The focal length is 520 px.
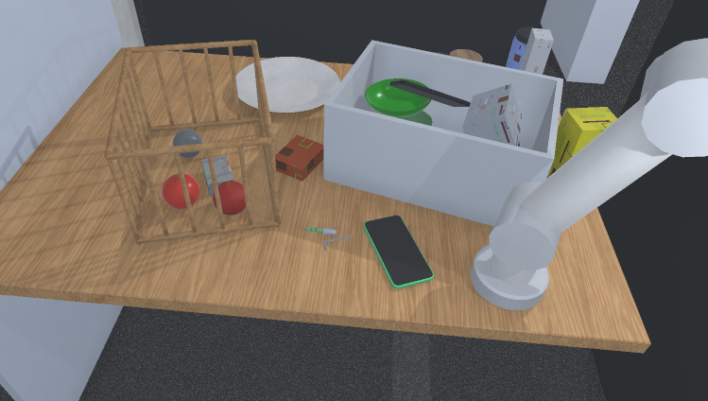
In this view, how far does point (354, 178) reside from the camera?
965 mm

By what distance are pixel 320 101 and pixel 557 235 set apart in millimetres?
637

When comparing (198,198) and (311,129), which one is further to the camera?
(311,129)

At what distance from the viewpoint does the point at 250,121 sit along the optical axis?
111.0 cm

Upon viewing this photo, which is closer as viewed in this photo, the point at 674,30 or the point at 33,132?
the point at 33,132

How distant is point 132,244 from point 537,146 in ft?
2.473

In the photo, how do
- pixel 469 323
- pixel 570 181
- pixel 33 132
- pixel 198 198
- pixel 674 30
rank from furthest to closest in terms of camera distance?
pixel 674 30 → pixel 33 132 → pixel 198 198 → pixel 469 323 → pixel 570 181

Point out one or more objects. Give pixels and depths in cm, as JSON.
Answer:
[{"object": "bowl", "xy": [395, 99], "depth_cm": 104.9}, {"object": "ball", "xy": [187, 139], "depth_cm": 98.3}, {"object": "phone", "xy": [429, 94], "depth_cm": 93.4}, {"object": "box", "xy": [494, 115], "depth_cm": 85.4}]

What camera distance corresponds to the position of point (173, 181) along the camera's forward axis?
2.901 ft

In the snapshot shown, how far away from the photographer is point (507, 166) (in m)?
0.834

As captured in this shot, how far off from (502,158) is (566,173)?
184 millimetres

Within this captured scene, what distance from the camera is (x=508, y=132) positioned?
0.855m

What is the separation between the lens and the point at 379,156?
910mm

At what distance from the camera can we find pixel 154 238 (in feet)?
2.793

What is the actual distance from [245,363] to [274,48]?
0.907 meters

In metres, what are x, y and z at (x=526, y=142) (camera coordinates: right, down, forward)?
(0.357, -0.121, 1.077)

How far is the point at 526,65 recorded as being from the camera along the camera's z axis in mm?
1083

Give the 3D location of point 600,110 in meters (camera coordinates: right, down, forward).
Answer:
(0.414, -0.152, 0.874)
